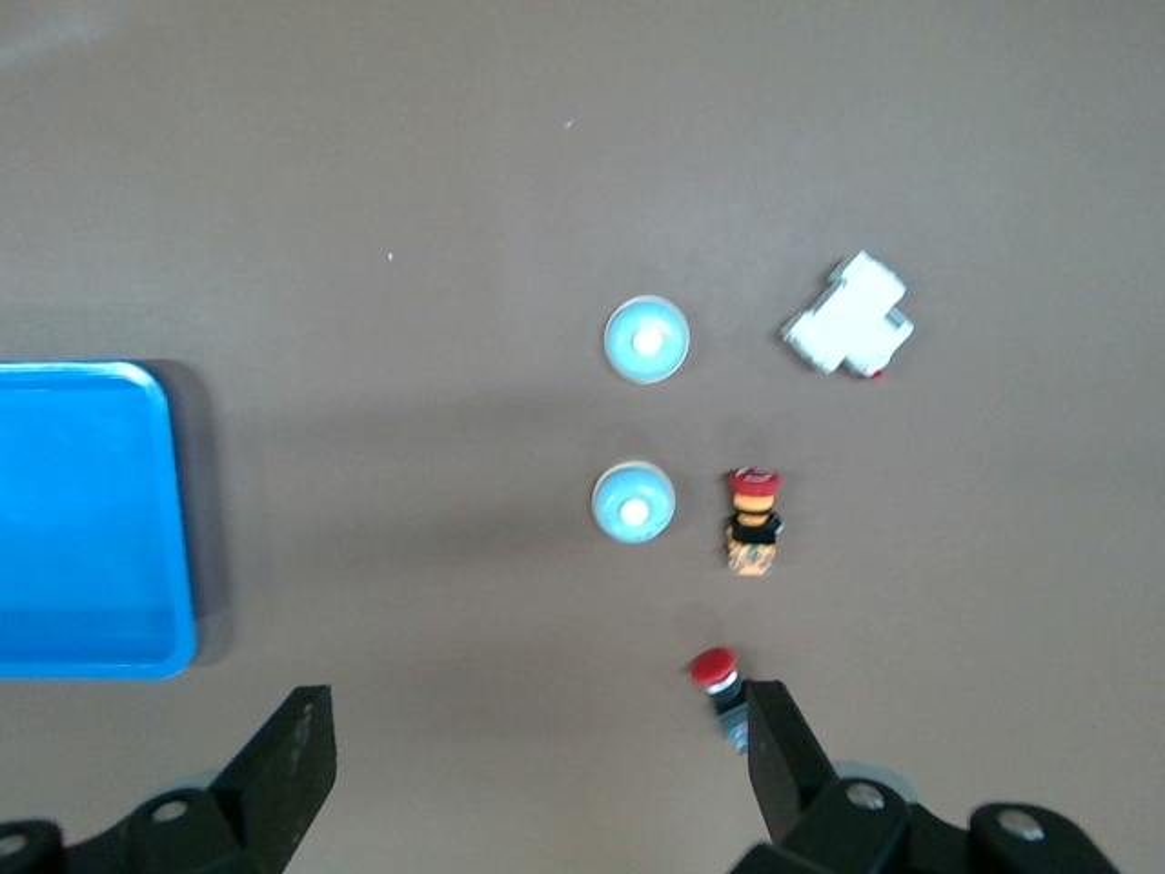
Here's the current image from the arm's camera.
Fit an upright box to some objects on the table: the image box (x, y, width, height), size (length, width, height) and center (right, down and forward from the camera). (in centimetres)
- blue round button: [604, 295, 86, 89], [6.0, 6.0, 3.2], [4.9, -7.3, 52.4] cm
- blue round button: [592, 461, 83, 83], [5.8, 5.5, 3.7], [3.8, 4.8, 54.1] cm
- toy figure with red hat: [726, 468, 57, 107], [7.7, 3.8, 3.0], [13.1, 6.3, 54.1] cm

